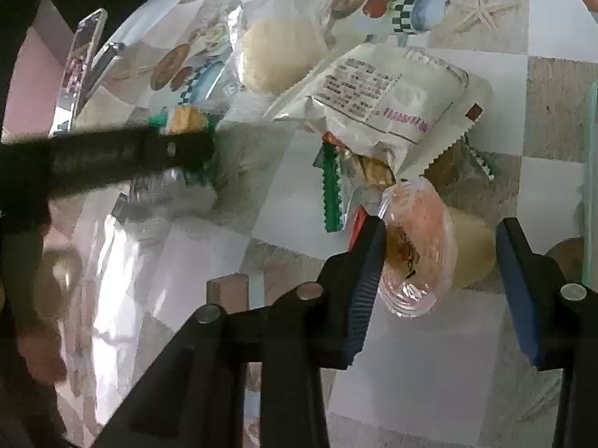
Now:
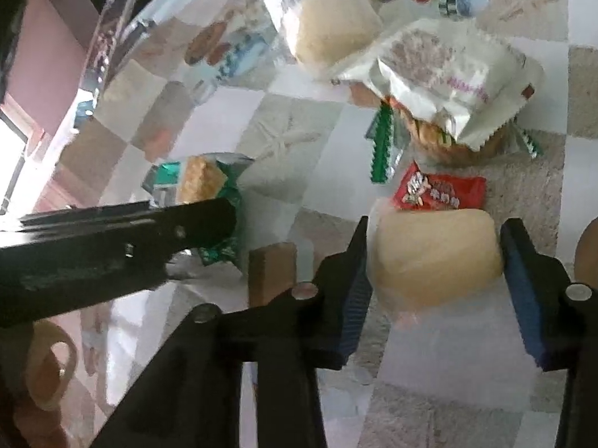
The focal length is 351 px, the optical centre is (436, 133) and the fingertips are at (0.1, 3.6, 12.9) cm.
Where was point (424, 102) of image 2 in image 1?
[360, 137]
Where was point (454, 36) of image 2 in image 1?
[390, 63]
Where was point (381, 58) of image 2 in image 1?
[314, 95]
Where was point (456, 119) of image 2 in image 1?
[394, 152]
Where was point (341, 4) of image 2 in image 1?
[286, 32]
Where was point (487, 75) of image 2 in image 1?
[425, 101]
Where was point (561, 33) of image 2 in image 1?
[521, 44]
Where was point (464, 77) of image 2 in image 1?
[400, 106]
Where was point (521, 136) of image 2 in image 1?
[475, 158]
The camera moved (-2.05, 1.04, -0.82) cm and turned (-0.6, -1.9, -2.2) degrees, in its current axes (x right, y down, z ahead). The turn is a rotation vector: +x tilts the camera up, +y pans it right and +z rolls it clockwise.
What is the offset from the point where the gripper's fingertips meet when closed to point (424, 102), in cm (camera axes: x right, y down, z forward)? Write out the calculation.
Match in image 1: (360, 137)
Lens distortion: small
Corrected for the turn = (360, 137) rotated by (0.6, 1.9, 2.2) degrees = (372, 131)
Parallax in x = 372 − 424 = -52 px
Pixels from centre = 372 − 436 = -64 px
Depth = (focal length × move right − pixels from centre × move ahead) / parallax = (351 × (-2.05) − (-64) × (-0.82)) / (-52) = (-719.55 − 52.48) / (-52) = -772.03 / (-52) = 14.8 cm
Right of the camera = (x − centre x) × depth / focal length = (424 − 436) × 14.8 / 351 = -0.5 cm
Down from the camera = (y − centre y) × depth / focal length = (102 − 133) × 14.8 / 351 = -1.3 cm
From the fingertips = (right, down, depth) − fingertips = (-0.5, -1.3, 14.8) − (0.1, 3.6, 12.9) = (-0.6, -4.9, 1.9) cm
Between the fingers? no
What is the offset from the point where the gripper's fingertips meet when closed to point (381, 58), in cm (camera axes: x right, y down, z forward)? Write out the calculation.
Match in image 1: (314, 95)
Lens distortion: too large to triangulate
Depth by eye ≈ 15.4 cm
Right of the camera = (x − centre x) × depth / focal length = (381 − 436) × 15.4 / 351 = -2.4 cm
Down from the camera = (y − centre y) × depth / focal length = (58 − 133) × 15.4 / 351 = -3.3 cm
From the fingertips = (right, down, depth) − fingertips = (-2.4, -3.3, 15.4) − (0.1, 3.6, 12.9) = (-2.5, -6.9, 2.5) cm
Between the fingers? no
